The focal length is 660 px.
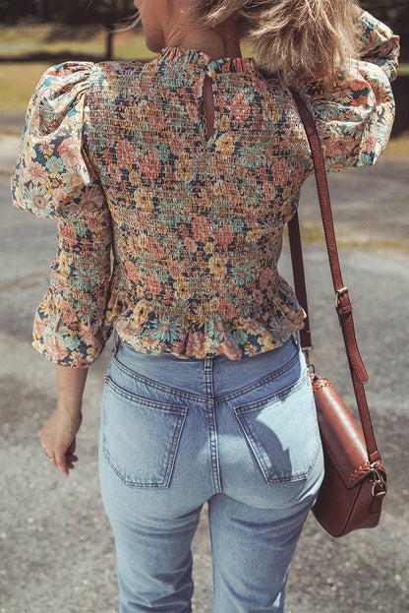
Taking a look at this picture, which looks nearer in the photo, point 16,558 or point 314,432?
point 314,432

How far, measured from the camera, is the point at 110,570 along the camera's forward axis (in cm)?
247

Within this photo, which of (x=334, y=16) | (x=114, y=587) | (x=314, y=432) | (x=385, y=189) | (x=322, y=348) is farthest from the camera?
(x=385, y=189)

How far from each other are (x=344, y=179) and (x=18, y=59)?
17.7m

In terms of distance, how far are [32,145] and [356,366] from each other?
733 mm

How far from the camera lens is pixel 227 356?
1224 millimetres

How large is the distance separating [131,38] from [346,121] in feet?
92.4

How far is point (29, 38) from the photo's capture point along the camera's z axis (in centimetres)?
2927

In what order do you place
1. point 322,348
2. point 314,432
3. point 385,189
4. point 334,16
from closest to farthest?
point 334,16, point 314,432, point 322,348, point 385,189

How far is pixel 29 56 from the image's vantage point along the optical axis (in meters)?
23.9

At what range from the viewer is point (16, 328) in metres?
4.34

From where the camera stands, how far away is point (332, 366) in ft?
12.8

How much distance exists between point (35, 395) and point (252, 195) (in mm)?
2731

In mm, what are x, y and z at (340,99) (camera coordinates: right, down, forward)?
(253, -383, 1226)

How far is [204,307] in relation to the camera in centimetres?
124

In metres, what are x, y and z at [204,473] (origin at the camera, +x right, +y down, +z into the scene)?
(0.00, 0.31, 1.21)

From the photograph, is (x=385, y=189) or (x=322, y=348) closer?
(x=322, y=348)

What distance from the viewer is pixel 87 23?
1139 inches

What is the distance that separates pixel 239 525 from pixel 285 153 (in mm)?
715

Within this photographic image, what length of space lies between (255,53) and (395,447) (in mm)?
2476

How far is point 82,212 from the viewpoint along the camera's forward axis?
120cm

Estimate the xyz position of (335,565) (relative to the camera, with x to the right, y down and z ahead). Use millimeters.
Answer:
(499, 983, 2512)

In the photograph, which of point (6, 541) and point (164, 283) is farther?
point (6, 541)
